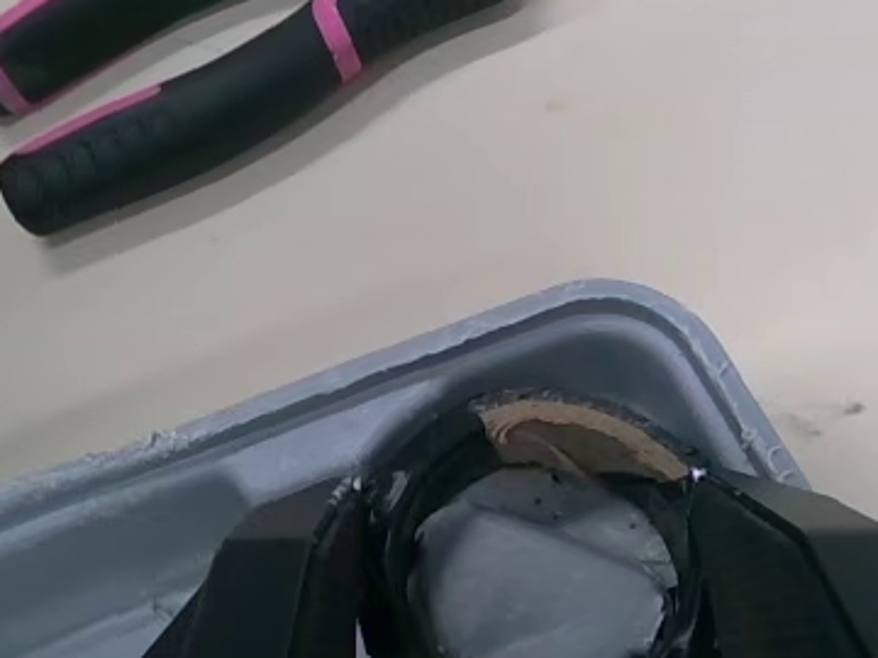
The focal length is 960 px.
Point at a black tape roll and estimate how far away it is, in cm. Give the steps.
Location: (601, 442)
Opposite edges: (371, 581), (703, 581)
Apparent size = 703 - 371 = 332 px
Actual size ≈ 3.7 cm
Distance = focal length × actual size / apparent size = 960 × 3.7 / 332 = 10.7 cm
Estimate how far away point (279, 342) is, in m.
0.15
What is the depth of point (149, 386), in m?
0.15
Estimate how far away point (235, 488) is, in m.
0.12
